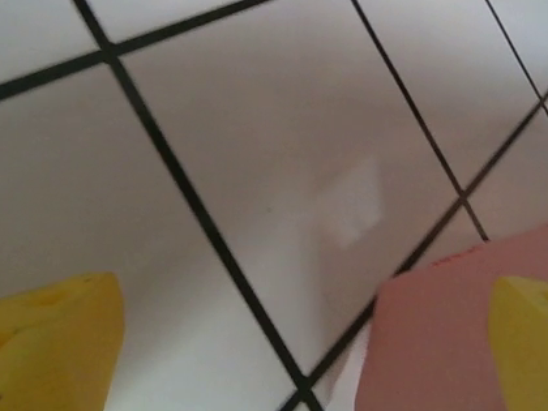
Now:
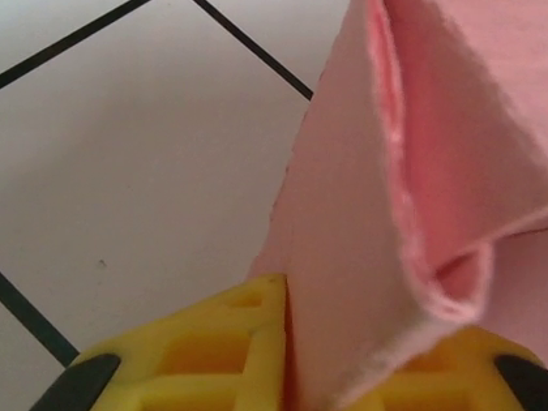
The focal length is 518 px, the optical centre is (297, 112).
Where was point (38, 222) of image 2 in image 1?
[225, 159]
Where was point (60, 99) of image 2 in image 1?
[248, 52]
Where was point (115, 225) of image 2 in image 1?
[278, 180]
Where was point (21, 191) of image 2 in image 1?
[214, 126]
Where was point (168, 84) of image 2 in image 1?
[324, 67]
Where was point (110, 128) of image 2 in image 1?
[281, 92]
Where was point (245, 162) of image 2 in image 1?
[369, 156]
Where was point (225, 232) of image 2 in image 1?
[350, 212]
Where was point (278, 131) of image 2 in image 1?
[393, 137]
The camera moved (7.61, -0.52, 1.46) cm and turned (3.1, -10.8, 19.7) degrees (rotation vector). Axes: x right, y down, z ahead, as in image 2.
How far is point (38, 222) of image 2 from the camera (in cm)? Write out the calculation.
In image 1: (225, 159)
Lens distortion: small
With the camera's turn undone = (225, 159) rotated by (-3.1, 10.8, -19.7) degrees = (346, 192)
Parallax in x = 346 − 38 = 308 px
Pixels from centre = 346 − 297 = 49 px
Depth = (focal length × move right − pixels from centre × move ahead) ÷ parallax = (518 × 7.61 − 49 × 1.46) ÷ 308 = (3941.98 − 71.54) ÷ 308 = 3870.44 ÷ 308 = 12.6 cm
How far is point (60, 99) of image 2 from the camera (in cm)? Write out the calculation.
In image 1: (248, 52)
Lens distortion: small
With the camera's turn undone = (248, 52) rotated by (-3.1, 10.8, -19.7) degrees = (332, 83)
Parallax in x = 332 − 60 = 272 px
Pixels from centre = 332 − 297 = 35 px
Depth = (focal length × move right − pixels from centre × move ahead) ÷ parallax = (518 × 7.61 − 35 × 1.46) ÷ 272 = (3941.98 − 51.1) ÷ 272 = 3890.88 ÷ 272 = 14.3 cm
